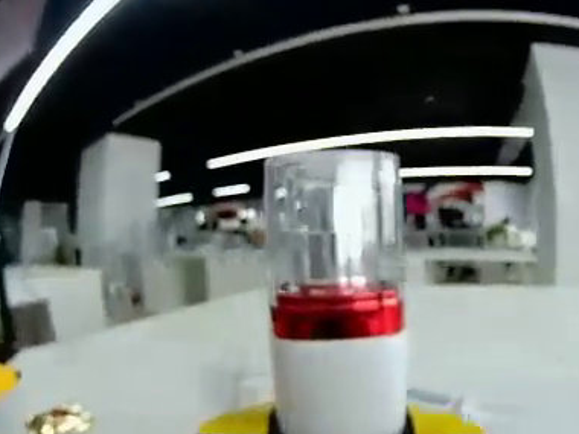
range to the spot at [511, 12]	169.4 centimetres
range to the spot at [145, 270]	349.1 centimetres
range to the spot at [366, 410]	7.1 centimetres
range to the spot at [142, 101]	375.2 centimetres
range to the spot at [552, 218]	190.1 centimetres
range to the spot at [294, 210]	8.5 centimetres
